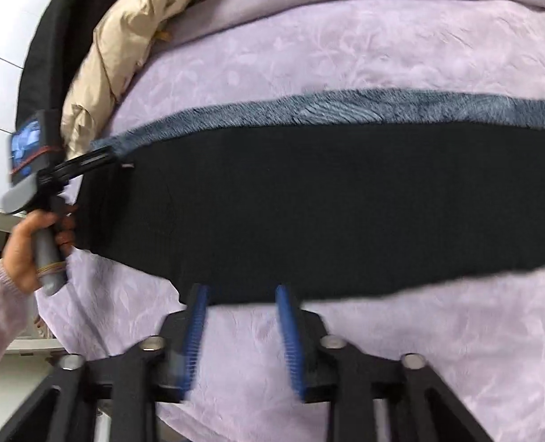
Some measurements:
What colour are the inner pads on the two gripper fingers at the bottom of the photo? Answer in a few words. Blue
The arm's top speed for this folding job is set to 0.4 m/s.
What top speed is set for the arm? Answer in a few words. 0.4 m/s
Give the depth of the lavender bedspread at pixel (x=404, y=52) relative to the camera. roughly 26.1 centimetres
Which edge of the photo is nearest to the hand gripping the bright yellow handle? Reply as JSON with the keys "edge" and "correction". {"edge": "left", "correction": "The handle being gripped is dark grey, not bright yellow."}
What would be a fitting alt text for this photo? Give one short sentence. A garment lies spread on a quilted cover while a hand holds a device at the left.
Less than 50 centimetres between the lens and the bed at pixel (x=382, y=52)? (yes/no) yes
